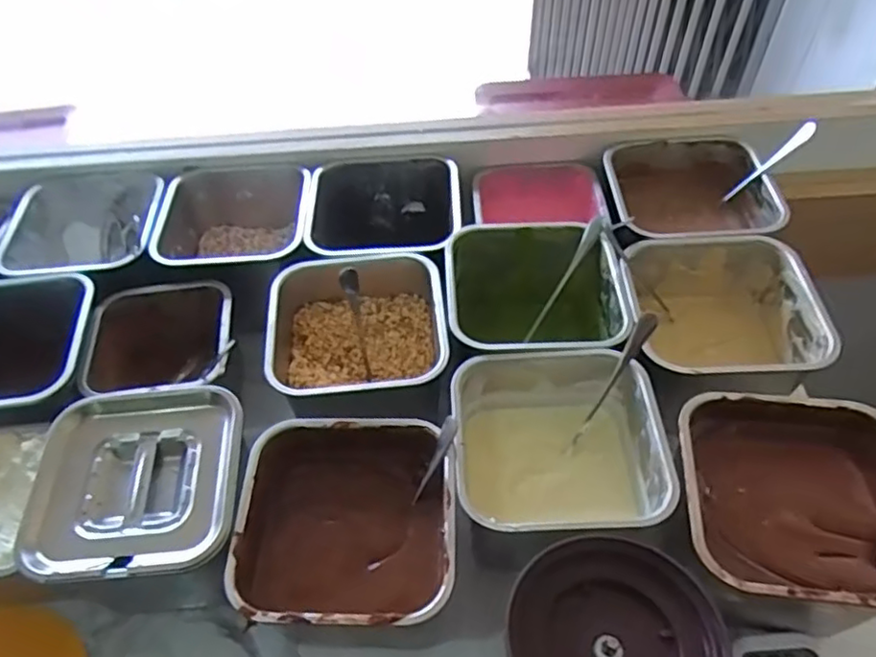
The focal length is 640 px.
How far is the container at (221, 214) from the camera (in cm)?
63.2
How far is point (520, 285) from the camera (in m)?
0.51
